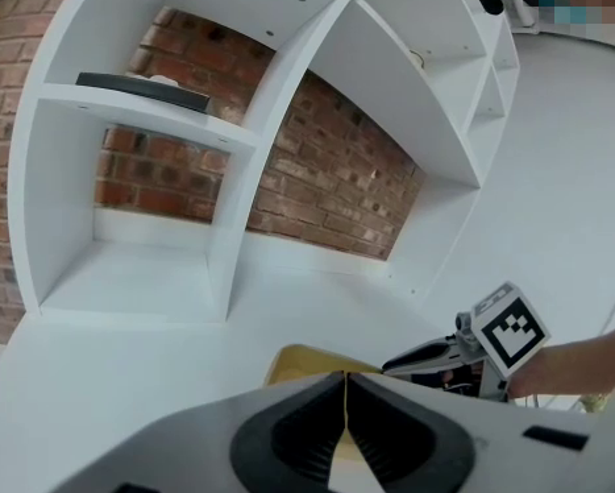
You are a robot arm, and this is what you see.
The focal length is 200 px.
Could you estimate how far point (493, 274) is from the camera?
around 19.2 inches

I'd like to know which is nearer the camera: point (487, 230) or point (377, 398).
point (377, 398)

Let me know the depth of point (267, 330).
around 12.2 inches

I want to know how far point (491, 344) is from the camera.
around 4.9 inches

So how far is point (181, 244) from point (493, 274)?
around 36.1 inches

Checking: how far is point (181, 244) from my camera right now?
around 17.6 inches

